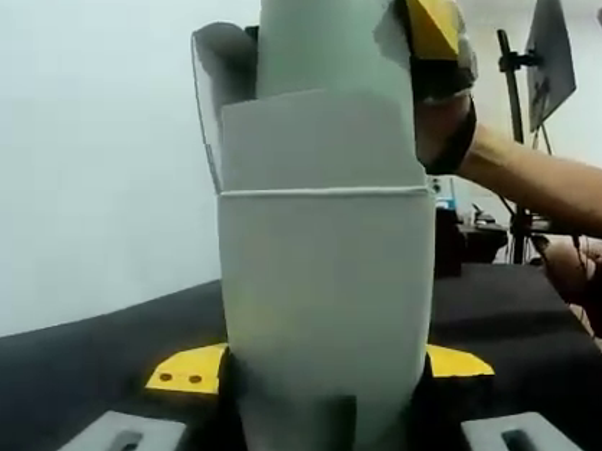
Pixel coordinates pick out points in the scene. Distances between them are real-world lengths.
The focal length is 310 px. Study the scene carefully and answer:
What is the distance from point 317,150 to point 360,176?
0.014 meters

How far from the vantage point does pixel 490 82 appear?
1.883m

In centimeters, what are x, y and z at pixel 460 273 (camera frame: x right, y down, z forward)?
(34.0, 10.5, 59.2)

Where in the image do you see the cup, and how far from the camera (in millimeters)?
(326, 286), 84 millimeters

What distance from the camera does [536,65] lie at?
0.631 m

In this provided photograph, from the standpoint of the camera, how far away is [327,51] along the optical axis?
0.086 m

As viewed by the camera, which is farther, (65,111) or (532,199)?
(65,111)

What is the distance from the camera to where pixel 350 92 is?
0.082 meters

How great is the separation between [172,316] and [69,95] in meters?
0.396

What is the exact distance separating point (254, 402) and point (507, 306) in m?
0.440

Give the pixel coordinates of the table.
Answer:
(38, 379)

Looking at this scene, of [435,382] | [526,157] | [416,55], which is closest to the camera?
[435,382]

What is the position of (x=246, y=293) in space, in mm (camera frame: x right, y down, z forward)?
(-17, 21, 91)

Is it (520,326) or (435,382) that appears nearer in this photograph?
(435,382)

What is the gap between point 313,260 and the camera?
8.5cm

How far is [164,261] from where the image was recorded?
550 millimetres

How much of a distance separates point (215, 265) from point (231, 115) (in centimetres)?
61.2

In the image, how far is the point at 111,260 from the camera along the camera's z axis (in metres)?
0.452

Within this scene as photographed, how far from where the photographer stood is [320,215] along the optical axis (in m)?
0.084
